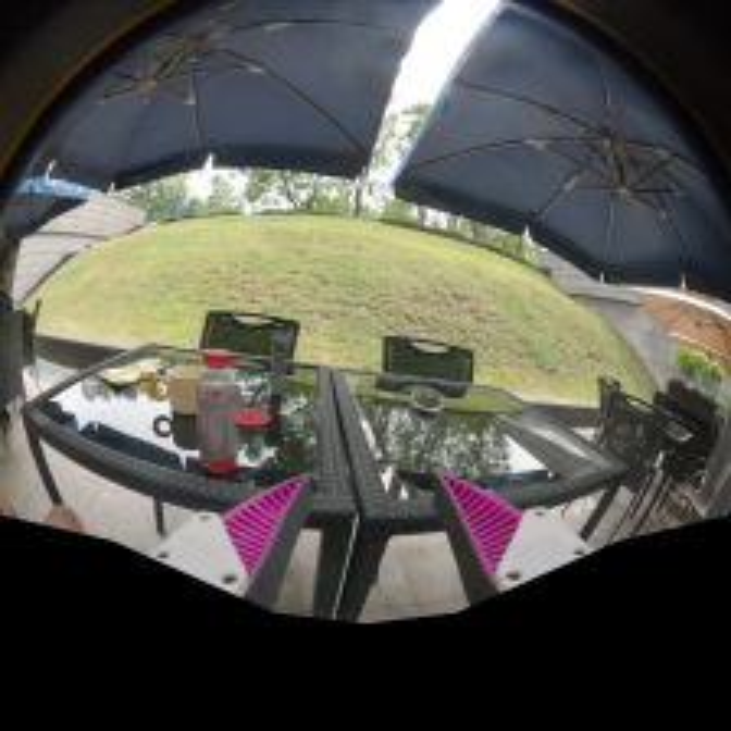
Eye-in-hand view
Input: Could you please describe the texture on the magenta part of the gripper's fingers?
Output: The magenta parts have a row of ridges or slats running across them.
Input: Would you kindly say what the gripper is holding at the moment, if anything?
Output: The gripper isn't holding anything, as there is nothing between its open fingers.
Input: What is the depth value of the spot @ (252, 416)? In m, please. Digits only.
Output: 0.57
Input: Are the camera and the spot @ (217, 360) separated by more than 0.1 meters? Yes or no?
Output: Yes.
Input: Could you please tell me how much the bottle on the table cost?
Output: I'm sorry, but the photo doesn't show what the bottle cost.
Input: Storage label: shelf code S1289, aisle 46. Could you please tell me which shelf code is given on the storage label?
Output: The shelf code given is S1289.
